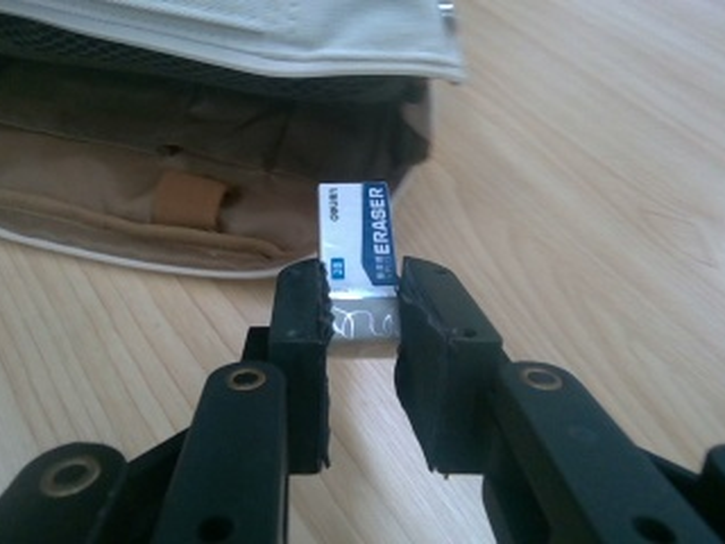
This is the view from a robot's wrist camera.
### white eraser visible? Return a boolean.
True

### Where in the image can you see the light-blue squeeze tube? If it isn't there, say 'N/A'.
N/A

